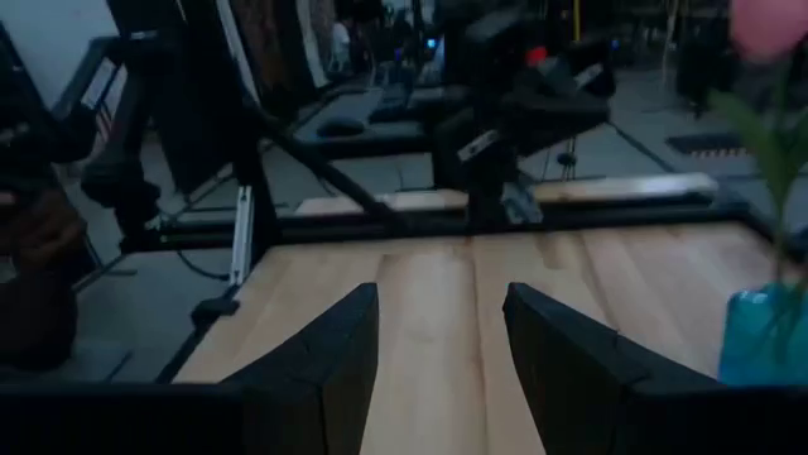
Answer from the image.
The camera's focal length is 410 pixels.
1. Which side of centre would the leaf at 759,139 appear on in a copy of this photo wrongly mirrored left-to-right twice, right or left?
Right
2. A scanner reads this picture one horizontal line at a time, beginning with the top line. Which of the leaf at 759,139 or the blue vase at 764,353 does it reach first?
The leaf
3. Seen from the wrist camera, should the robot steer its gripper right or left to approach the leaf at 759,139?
Right
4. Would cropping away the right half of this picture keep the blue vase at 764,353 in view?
No
